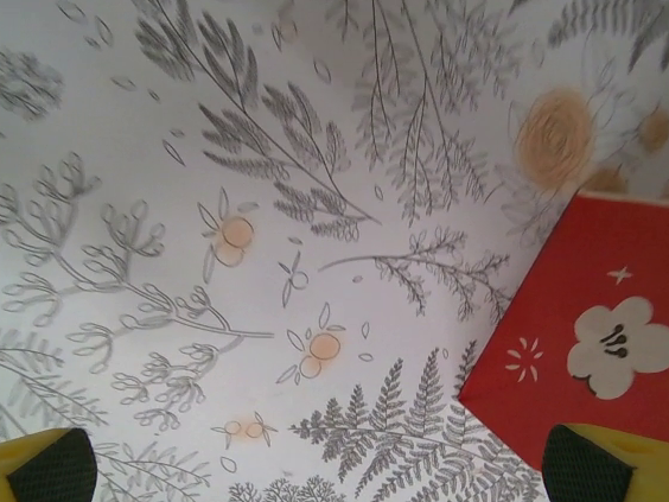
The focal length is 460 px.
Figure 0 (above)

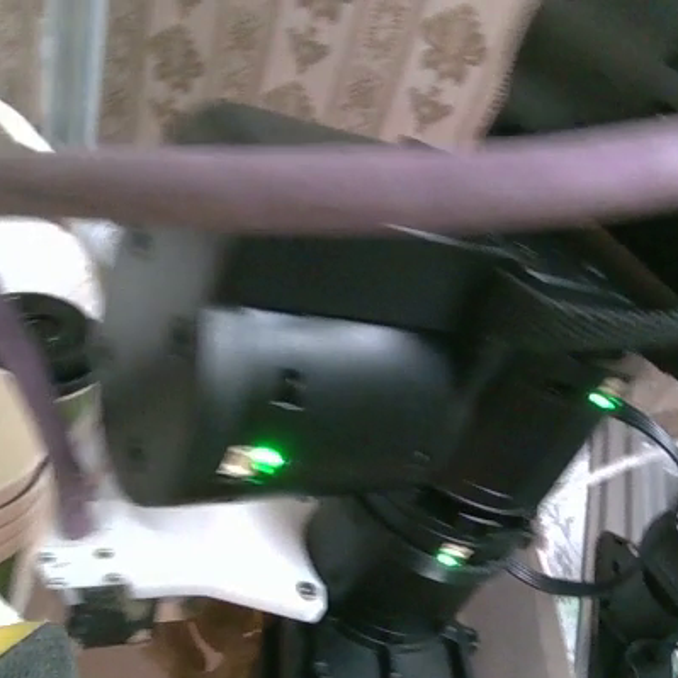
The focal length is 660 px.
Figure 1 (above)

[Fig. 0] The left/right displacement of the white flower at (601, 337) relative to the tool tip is 10.5cm right.
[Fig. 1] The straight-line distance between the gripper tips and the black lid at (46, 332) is 38.8cm.
